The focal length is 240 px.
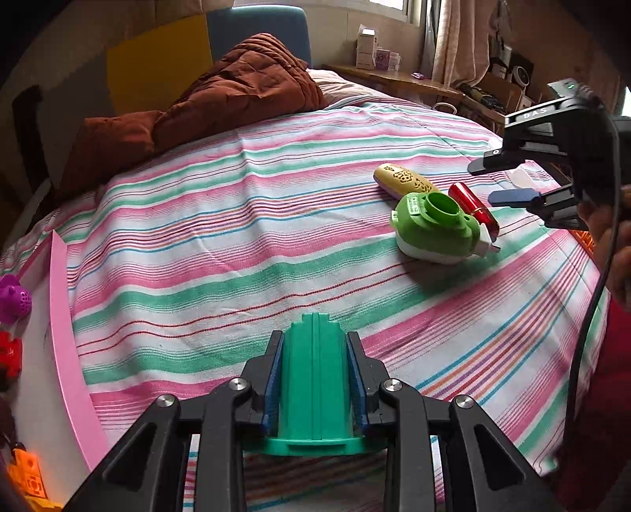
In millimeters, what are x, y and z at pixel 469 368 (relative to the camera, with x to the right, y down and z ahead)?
(94, 56, 116)

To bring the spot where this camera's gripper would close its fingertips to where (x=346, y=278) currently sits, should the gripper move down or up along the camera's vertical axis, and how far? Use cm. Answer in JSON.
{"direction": "up", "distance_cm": 3.3}

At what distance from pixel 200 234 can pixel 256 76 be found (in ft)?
1.203

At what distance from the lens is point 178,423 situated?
0.057 meters

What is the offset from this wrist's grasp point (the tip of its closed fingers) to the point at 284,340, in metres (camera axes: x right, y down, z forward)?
(-0.013, -0.004, -0.019)

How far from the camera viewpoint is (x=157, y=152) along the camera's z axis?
0.261 meters

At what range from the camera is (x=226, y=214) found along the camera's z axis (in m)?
0.193

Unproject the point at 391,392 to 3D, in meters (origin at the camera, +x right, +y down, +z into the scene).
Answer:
(0.026, 0.039, 0.071)

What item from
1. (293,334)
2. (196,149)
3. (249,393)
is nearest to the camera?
(249,393)

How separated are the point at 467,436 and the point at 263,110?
430mm

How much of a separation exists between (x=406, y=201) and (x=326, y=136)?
194mm

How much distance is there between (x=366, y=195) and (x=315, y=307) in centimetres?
12.7

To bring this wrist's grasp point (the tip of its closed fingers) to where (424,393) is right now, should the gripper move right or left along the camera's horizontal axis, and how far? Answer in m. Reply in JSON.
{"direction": "right", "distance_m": 0.060}

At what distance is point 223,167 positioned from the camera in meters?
0.241

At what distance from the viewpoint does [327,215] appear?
194mm

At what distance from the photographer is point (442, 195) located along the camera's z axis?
152mm

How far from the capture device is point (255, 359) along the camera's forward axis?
0.093m

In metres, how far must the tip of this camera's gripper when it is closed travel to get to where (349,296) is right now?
0.036

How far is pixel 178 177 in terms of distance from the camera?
0.761ft

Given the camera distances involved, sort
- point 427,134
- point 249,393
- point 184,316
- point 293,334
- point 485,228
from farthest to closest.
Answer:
point 427,134, point 485,228, point 184,316, point 293,334, point 249,393

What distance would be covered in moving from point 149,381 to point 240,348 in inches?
2.23

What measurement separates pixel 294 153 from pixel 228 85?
0.698ft

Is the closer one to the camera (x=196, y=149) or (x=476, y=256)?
(x=476, y=256)

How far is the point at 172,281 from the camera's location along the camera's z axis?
0.492 feet

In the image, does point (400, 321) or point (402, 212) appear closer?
point (400, 321)

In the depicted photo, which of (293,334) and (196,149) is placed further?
(196,149)

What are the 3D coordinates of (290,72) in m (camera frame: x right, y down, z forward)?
(-0.045, -0.388, 0.340)
